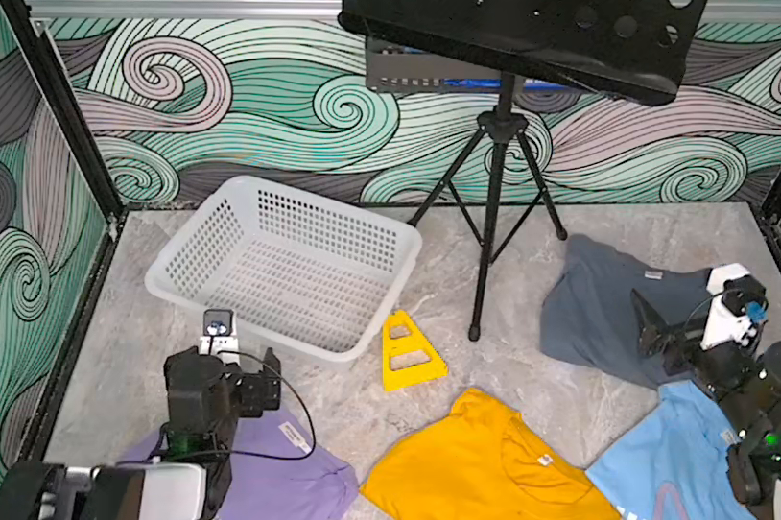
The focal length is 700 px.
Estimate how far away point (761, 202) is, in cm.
127.6
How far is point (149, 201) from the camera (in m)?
1.266
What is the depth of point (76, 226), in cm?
116.1
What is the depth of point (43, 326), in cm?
105.8
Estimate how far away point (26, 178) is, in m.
1.005
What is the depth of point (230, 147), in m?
1.183
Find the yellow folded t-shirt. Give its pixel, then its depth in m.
(514, 519), 0.869 m
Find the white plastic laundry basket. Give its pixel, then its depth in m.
(316, 277), 1.125 m
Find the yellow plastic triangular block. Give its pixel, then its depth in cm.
(410, 360), 103.7 cm
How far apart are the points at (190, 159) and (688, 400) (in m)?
0.881
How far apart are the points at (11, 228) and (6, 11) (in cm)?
29.7
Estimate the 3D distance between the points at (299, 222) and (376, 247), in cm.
13.9
